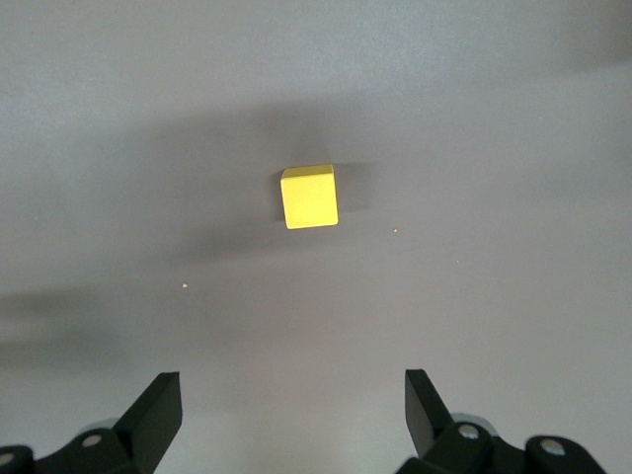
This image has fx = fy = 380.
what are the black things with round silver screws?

gripper fingers

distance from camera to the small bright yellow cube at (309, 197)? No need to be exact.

353 millimetres

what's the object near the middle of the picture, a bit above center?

a yellow cube

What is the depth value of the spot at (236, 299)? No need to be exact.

450 millimetres

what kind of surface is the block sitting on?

a plain grey surface

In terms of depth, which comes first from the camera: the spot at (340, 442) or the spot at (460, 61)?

the spot at (460, 61)

